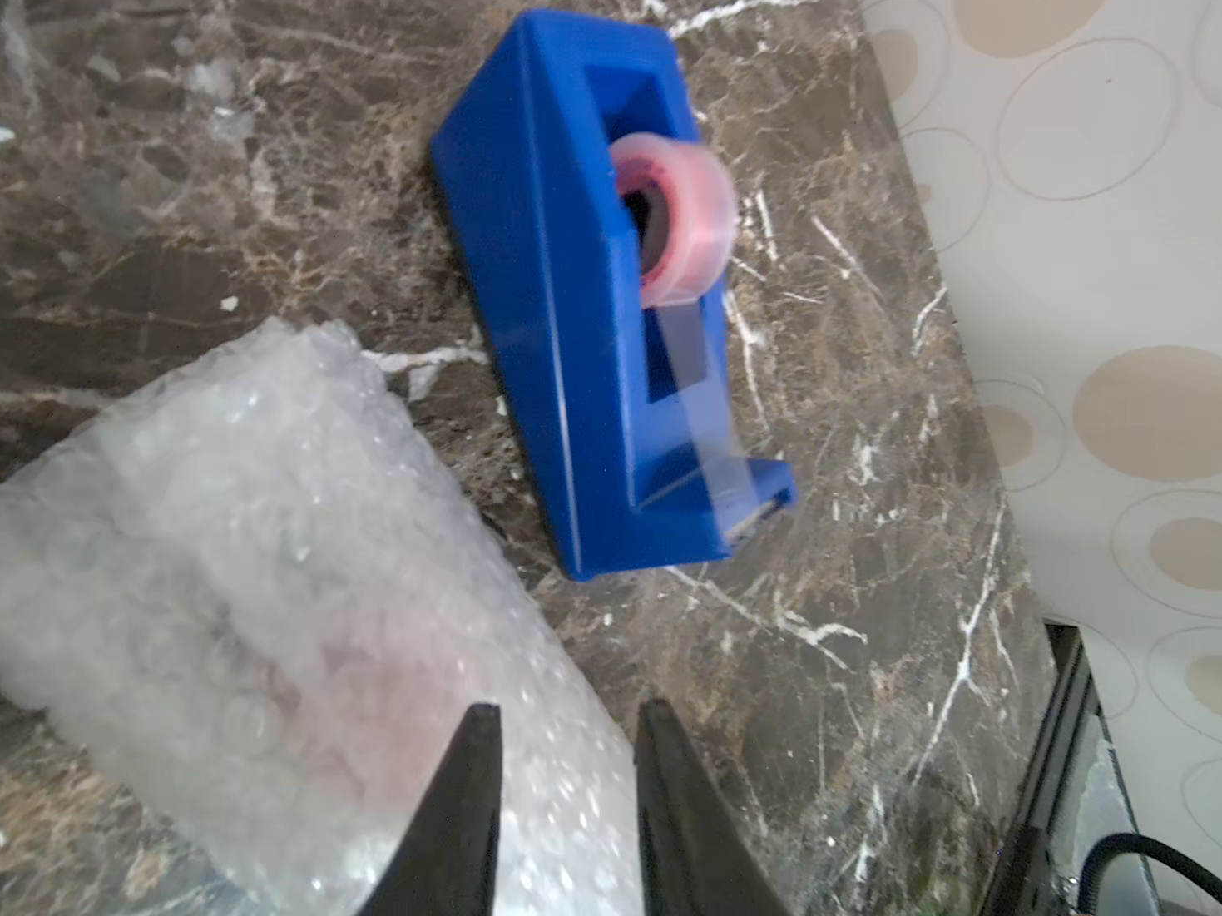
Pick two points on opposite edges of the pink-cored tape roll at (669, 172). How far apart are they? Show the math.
True size ≈ 2.5 cm
Edges: (645, 221), (736, 202)
Size in the image = √((736 − 645)² + (221 − 202)²) = 93 px
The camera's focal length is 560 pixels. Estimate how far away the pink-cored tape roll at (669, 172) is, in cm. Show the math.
Depth = focal length × true size ÷ size in the image = 560 × 2.5 ÷ 93 = 15.1 cm
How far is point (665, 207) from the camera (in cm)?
14.9
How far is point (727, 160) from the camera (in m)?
0.301
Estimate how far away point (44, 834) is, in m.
0.115
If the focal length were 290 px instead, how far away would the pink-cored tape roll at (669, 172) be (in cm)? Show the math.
Depth = focal length × true size ÷ size in the image = 290 × 2.5 ÷ 93 = 7.8 cm
